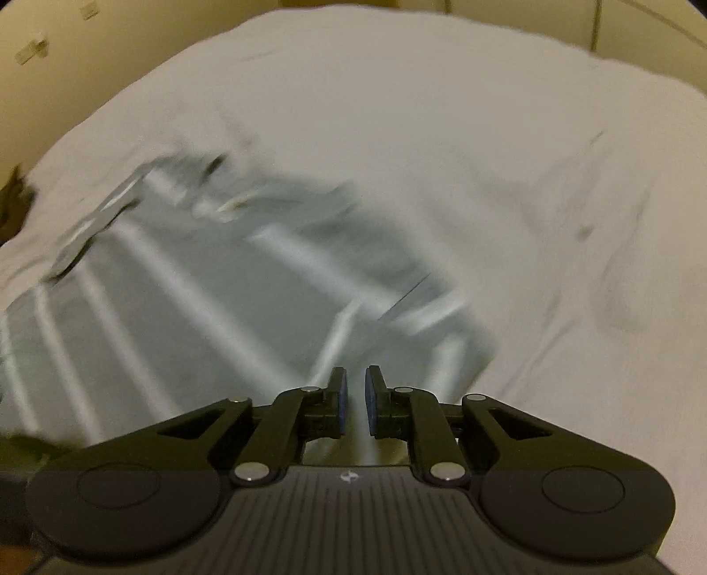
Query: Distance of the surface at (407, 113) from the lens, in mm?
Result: 253 millimetres
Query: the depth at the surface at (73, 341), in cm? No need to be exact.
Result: 19 centimetres
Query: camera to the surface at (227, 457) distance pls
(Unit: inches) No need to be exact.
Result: 3 inches
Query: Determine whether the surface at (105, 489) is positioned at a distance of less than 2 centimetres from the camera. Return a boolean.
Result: false
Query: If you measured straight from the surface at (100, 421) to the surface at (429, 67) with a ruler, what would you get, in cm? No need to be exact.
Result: 45 centimetres
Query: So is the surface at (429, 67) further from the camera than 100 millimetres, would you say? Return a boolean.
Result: true
